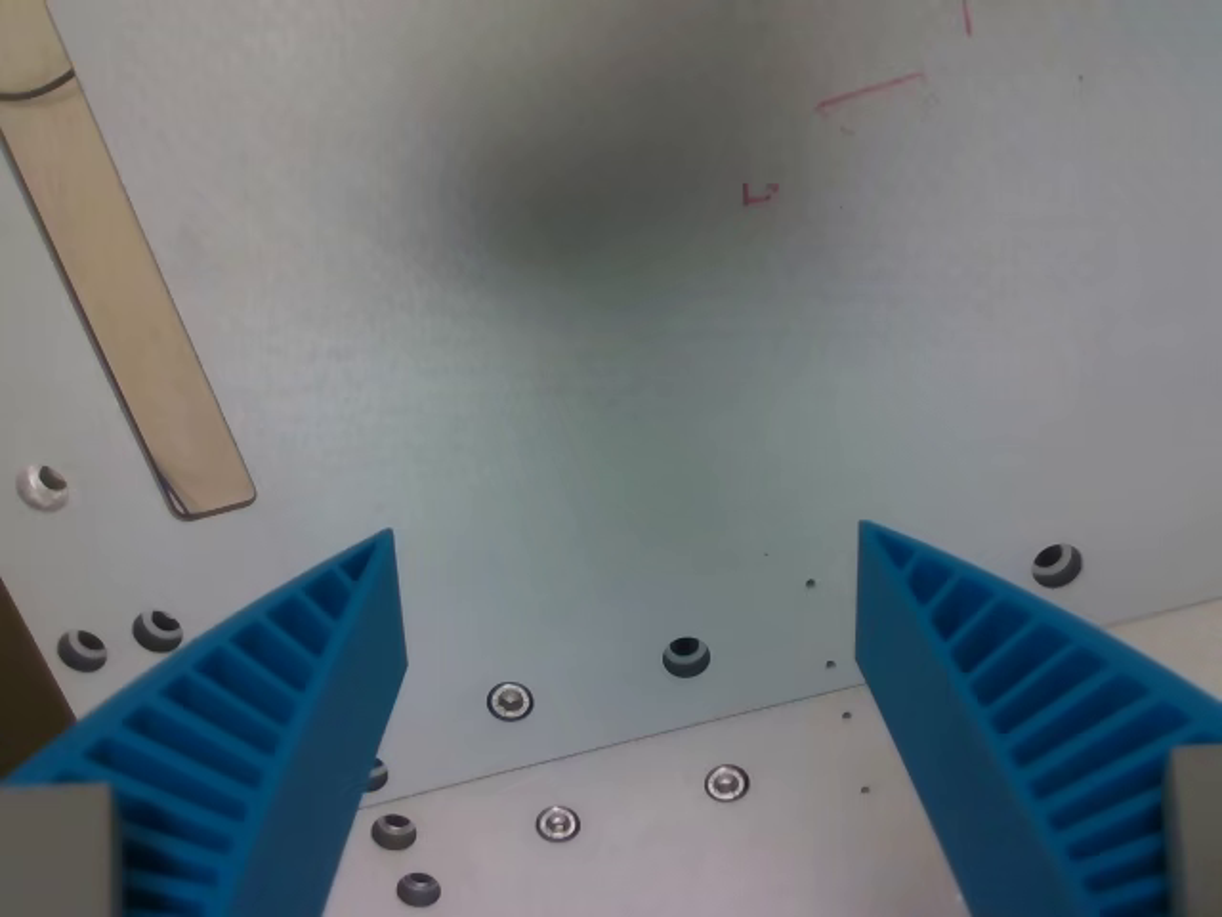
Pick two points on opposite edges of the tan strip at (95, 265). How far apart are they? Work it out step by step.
True size ≈ 3.0 cm
Endpoints: (66, 278), (148, 242)
Size in the image = √((148 − 66)² + (278 − 242)²) = 90 px
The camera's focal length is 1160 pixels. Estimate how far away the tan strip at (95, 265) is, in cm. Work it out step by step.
Distance from the camera = focal length × true size / size in the image = 1160 × 3.0 / 90 = 38.7 cm
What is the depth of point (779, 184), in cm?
37.1
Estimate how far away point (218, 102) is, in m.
0.358
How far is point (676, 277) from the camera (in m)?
0.383
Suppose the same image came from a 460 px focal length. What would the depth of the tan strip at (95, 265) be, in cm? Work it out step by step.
Distance from the camera = focal length × true size / size in the image = 460 × 3.0 / 90 = 15.3 cm
